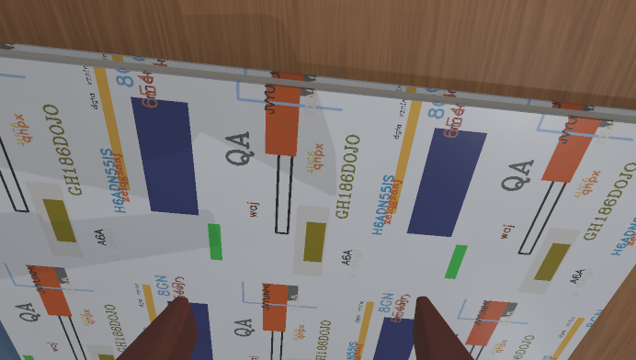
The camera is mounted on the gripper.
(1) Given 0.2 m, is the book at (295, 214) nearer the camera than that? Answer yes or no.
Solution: Yes.
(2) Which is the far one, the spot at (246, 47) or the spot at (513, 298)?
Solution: spot at (513, 298)
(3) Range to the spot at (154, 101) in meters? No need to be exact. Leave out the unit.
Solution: 0.10
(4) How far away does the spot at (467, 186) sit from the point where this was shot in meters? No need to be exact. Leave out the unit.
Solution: 0.11
